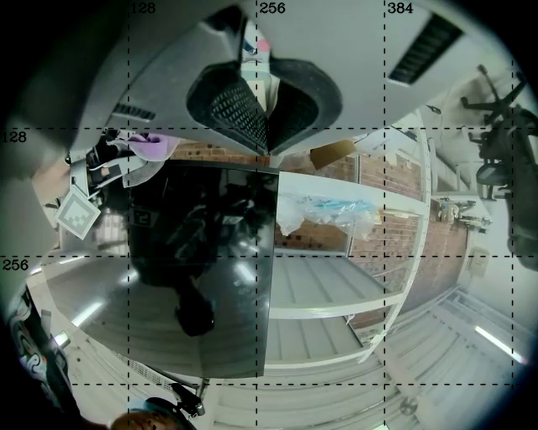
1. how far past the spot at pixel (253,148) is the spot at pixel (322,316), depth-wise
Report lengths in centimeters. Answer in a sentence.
Depth difference is 29.3 cm.
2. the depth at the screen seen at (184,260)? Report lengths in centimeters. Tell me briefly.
Estimated at 24.2 cm.
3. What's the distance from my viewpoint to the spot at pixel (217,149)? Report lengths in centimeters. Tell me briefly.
Roughly 97.8 cm.
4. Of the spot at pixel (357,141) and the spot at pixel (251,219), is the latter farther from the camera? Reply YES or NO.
NO
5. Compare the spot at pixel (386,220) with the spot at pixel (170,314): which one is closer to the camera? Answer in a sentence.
The spot at pixel (170,314) is in front.
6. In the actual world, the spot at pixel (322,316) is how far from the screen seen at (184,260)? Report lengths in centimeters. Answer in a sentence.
I get 49.9 cm.
